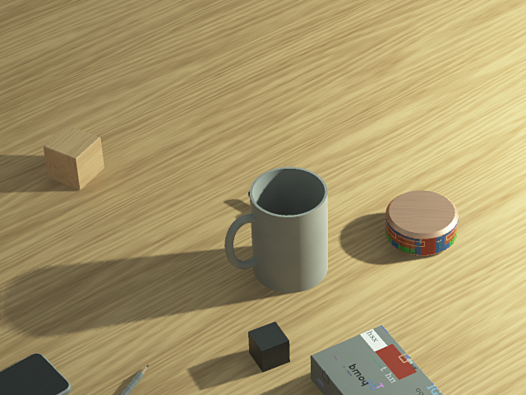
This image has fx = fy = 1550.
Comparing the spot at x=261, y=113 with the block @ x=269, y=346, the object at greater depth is the spot at x=261, y=113.
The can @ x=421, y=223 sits 1.8 m from the camera.
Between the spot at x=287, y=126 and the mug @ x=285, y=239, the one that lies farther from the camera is the spot at x=287, y=126.
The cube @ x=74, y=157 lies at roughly 1.9 m from the camera.
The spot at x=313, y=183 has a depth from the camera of 1.8 m.
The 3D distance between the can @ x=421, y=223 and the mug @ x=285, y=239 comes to 0.2 m.
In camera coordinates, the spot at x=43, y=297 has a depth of 1.8 m.
